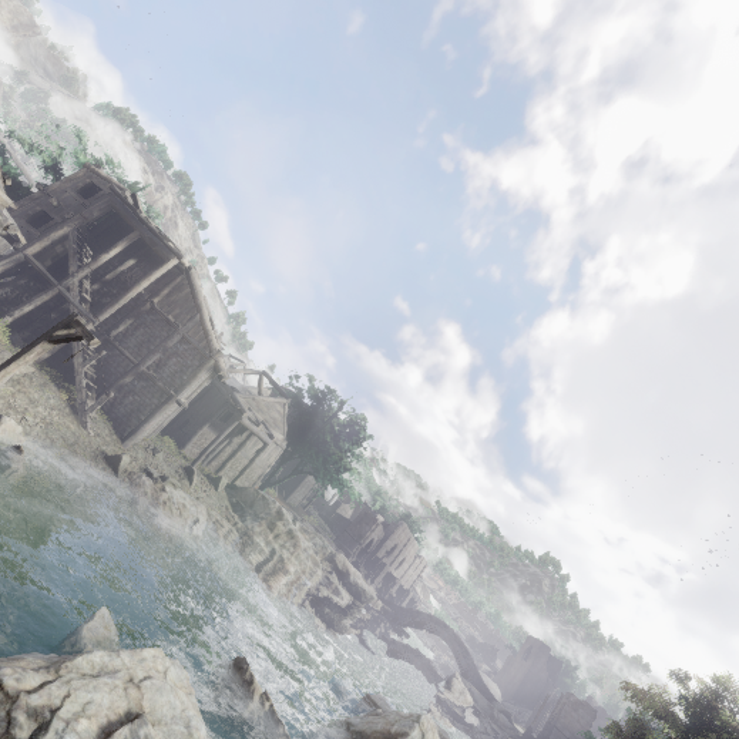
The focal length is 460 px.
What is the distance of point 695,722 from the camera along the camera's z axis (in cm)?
2471

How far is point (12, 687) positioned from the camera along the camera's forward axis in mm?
7451

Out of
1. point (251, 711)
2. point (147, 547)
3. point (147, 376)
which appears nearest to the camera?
point (251, 711)

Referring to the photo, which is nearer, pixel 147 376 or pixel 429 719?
pixel 429 719

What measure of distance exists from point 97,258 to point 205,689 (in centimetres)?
2062

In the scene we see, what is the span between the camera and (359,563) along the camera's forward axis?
208 feet

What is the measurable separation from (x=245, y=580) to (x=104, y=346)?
15193 millimetres

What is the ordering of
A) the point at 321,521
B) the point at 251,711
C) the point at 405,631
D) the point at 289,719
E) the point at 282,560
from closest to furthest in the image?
1. the point at 251,711
2. the point at 289,719
3. the point at 282,560
4. the point at 405,631
5. the point at 321,521

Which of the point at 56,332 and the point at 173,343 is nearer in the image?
the point at 56,332

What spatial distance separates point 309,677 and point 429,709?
17.9 m

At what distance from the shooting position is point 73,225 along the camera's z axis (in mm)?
24584

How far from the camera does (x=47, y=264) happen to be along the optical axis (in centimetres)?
2559

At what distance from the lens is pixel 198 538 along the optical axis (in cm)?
2530

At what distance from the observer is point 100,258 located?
24545 millimetres

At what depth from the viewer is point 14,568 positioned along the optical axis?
12768mm

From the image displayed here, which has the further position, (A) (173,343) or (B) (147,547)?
(A) (173,343)

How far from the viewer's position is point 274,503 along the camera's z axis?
113ft

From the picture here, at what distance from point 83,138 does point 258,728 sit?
3451 centimetres

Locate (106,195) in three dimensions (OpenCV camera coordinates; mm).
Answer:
(-14182, -9427, 25557)

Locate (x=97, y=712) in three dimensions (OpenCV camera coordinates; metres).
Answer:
(-4.73, 6.02, 8.38)

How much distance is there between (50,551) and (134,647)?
3873 millimetres

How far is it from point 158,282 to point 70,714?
76.7 feet

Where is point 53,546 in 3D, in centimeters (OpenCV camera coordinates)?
(-983, 552, 1499)
